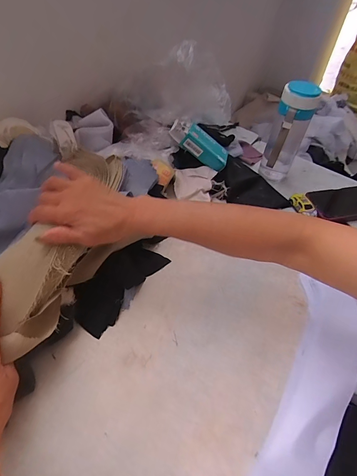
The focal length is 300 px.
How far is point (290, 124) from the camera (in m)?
0.556
